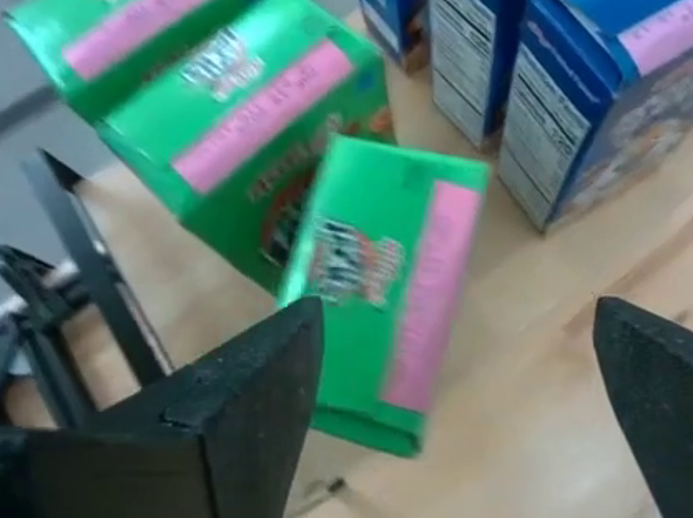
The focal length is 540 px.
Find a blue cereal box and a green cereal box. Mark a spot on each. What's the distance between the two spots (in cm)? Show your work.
Blue cereal box: at (645, 27), depth ≈ 14.3 cm
Green cereal box: at (398, 196), depth ≈ 13.0 cm
Gap across the image ≈ 8.0 cm
Depth gap = 14.3 - 13.0 = 1.3 cm
Total distance = √(gap across the image² + depth gap²) = √(8.0² + 1.3²) = 8.1 cm
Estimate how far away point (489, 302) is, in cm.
24.6
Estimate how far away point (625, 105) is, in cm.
15.5
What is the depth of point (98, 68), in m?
0.15
